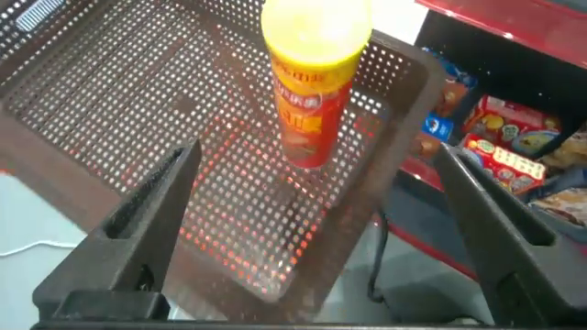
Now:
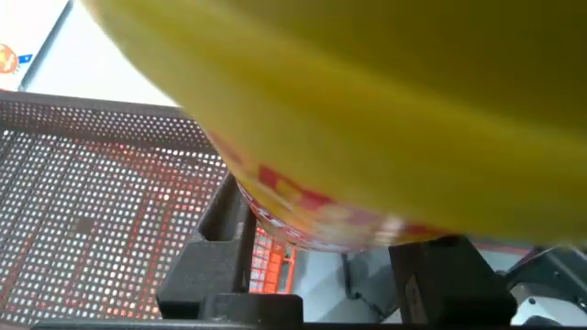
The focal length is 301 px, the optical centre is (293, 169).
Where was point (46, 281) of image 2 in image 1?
[131, 145]
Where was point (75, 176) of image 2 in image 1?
[192, 53]
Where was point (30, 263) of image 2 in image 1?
[123, 121]
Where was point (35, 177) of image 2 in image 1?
[152, 39]
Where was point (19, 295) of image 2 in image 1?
[104, 147]
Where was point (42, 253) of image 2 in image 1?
[137, 116]
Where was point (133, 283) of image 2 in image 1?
[216, 181]
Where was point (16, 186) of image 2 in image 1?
[132, 41]
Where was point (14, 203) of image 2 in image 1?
[125, 58]
